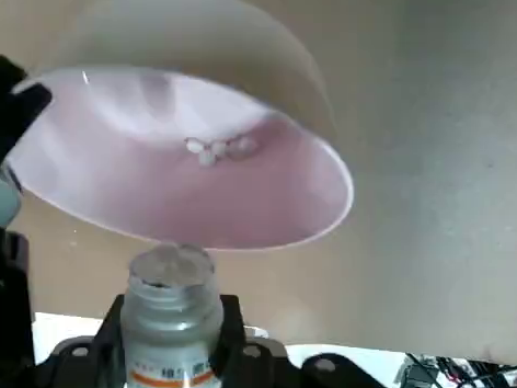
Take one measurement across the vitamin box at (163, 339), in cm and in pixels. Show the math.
True span ≈ 2.8 cm
Endpoints: (123, 339), (218, 339)
Span in the image = 218 − 123 = 95 px
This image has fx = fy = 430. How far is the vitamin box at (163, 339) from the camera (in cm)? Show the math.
Distance from the camera = focal length × true span / span in the image = 430 × 2.8 / 95 = 12.7 cm
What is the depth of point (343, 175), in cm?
12.0
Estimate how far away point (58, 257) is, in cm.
55.7
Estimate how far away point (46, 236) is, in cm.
53.1
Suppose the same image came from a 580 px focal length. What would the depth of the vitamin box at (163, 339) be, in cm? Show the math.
Distance from the camera = focal length × true span / span in the image = 580 × 2.8 / 95 = 17.1 cm
